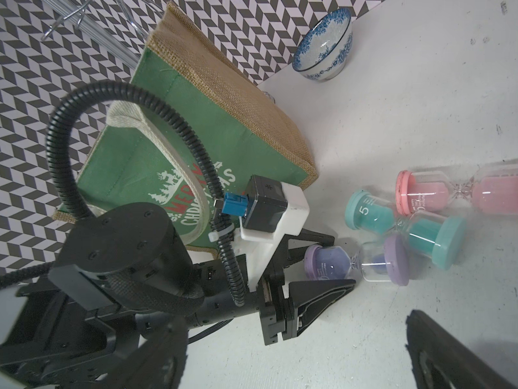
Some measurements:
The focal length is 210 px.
Relative to my fingertips, how far to the side is the pink cap located at [404, 176] (inches)? Format: JSON Positive means right.
=> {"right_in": 4.7}
Is the canvas bag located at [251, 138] leftwards compared to the claw? Format: JSON
=> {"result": true}
What advance is still needed to bring the fingertips level with the canvas bag (inches)? Format: JSON
=> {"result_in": 8.5}
How far apart sideways are the gripper tips and the lilac cap located at [395, 255], and in what direction (inches)? Format: JSON Use signs: + is right.
=> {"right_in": 3.9}
would 2in of forward travel leave the gripper short of the lilac cap located at [395, 255]
Format: JSON
=> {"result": true}
Which way, up or down in the wrist camera picture, should the jaws move so they point straight at the canvas bag? Format: JSON
=> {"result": "up"}
